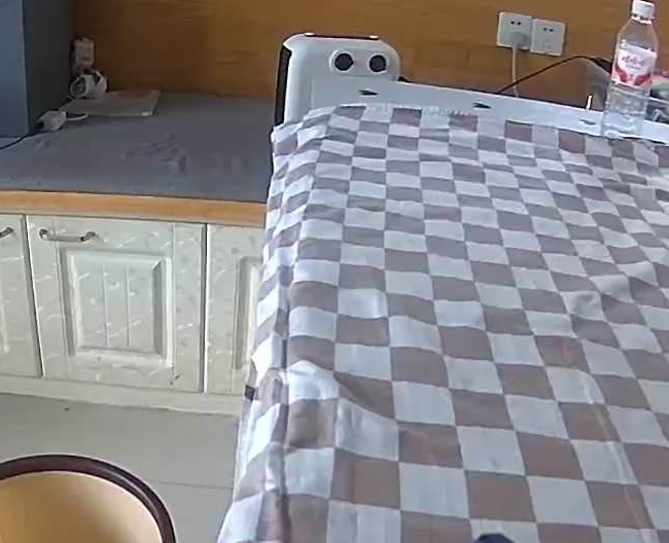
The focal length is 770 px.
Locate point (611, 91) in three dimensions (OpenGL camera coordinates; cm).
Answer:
(39.5, 25.9, -101.8)

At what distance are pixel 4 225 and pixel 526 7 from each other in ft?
4.157

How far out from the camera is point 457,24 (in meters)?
1.746

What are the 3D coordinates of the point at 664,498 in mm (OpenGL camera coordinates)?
(201, -128, -414)

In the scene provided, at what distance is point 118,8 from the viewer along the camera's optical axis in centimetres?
169.5

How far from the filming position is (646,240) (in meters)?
0.762

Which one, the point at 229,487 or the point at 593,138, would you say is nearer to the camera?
the point at 593,138

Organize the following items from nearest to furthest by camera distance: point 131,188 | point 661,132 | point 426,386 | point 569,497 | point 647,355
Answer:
1. point 569,497
2. point 426,386
3. point 647,355
4. point 661,132
5. point 131,188

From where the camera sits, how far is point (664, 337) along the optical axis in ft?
1.930

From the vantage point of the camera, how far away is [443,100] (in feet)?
3.790

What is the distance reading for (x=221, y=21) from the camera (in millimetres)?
1729

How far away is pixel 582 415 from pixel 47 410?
51.15 inches

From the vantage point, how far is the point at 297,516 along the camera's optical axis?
371 millimetres

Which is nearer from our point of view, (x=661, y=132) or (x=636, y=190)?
(x=636, y=190)

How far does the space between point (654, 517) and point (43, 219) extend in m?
1.206

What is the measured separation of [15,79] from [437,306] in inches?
46.08

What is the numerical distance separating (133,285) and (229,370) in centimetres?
26.0

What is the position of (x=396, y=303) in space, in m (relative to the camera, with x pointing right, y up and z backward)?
(0.047, -0.024, -0.579)

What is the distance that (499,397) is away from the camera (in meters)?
0.487

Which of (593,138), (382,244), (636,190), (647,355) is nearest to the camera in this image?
(647,355)

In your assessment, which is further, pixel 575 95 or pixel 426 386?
pixel 575 95

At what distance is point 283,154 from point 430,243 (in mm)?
295

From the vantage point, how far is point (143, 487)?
690 millimetres
